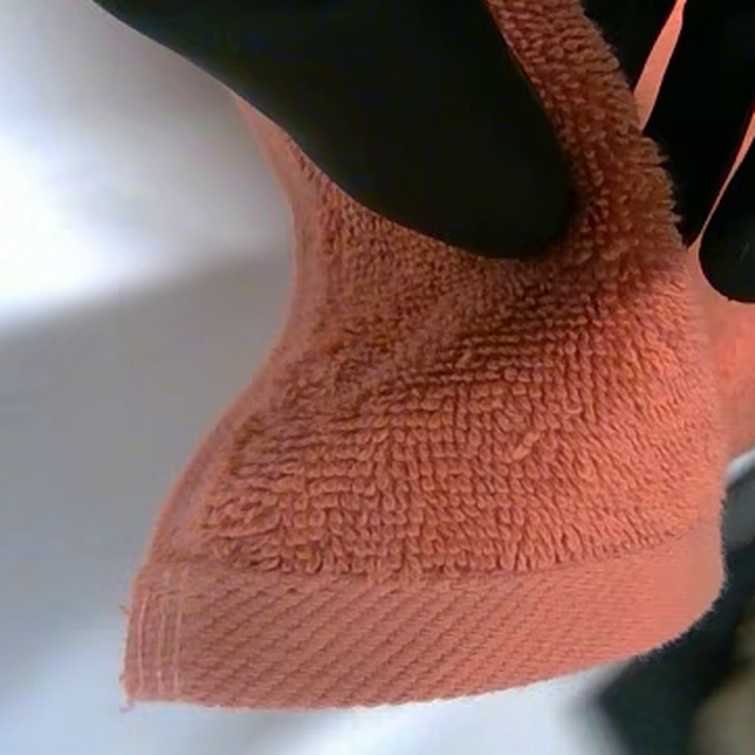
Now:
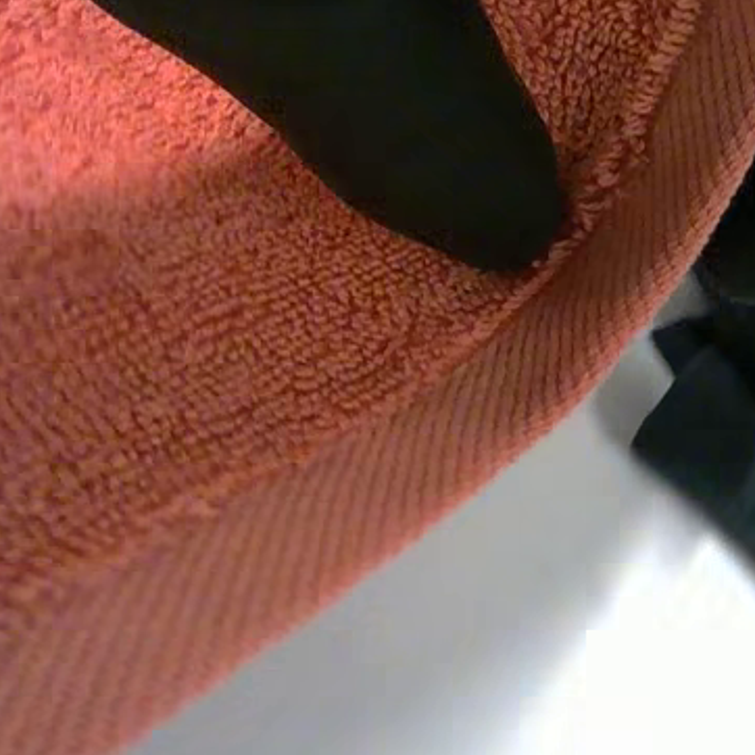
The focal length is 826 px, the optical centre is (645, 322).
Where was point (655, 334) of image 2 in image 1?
hidden
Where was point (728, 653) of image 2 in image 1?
out of view
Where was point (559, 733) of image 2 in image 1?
out of view
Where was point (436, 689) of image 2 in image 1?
out of view
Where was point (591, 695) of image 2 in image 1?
out of view
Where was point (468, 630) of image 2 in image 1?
out of view
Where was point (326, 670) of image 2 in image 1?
out of view
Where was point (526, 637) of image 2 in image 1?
out of view
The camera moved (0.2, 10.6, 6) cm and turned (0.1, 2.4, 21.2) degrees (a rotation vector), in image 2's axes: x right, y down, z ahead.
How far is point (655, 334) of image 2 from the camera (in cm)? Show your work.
In image 1: hidden, so can't triangulate
Depth ≈ 22.6 cm
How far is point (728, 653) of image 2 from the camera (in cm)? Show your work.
In image 1: out of view, so can't triangulate
Depth ≈ 17.2 cm
